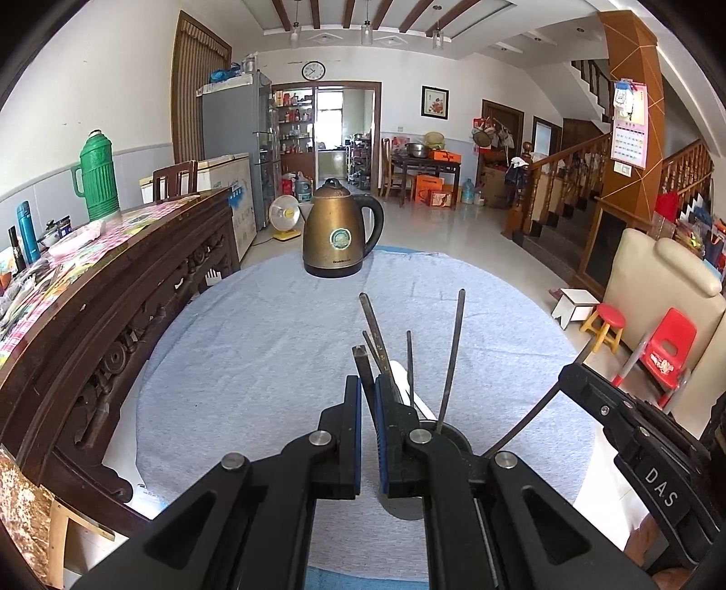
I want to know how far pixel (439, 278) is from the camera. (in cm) The depth is 67 cm.
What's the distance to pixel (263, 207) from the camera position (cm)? Roughly 262 cm.
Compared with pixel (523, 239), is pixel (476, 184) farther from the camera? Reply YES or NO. YES.
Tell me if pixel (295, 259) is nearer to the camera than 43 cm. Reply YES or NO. NO.
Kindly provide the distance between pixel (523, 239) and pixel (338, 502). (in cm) My estimate is 309 cm.
